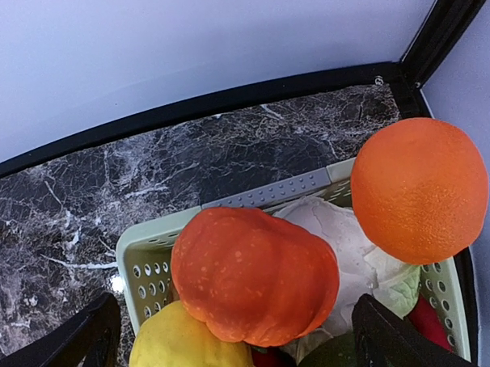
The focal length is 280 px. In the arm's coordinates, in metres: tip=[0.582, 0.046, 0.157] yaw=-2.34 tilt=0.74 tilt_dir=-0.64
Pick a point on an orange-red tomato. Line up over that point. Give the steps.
Orange-red tomato: pixel (255, 275)
Going straight down, the gripper lands at: (237, 312)
Error right in the image ≈ 0.007 m
Error up in the image ≈ 0.015 m
Image right, in the arm's axes = (cos(yaw), sin(yaw)) = (cos(-2.34), sin(-2.34)) = (-0.696, -0.718)
Image up, in the arm's axes = (-sin(yaw), cos(yaw)) = (0.718, -0.696)
Move = error right · image right + error up · image up = 0.007 · (-0.696, -0.718) + 0.015 · (0.718, -0.696) = (0.006, -0.015) m
New position = tip + move = (0.582, 0.046) + (0.006, -0.015) = (0.588, 0.031) m
Length of the move = √(0.006² + (-0.015)²) = 0.016 m
Lined up to begin with (within 0.02 m)? 0.016 < 0.02, so yes
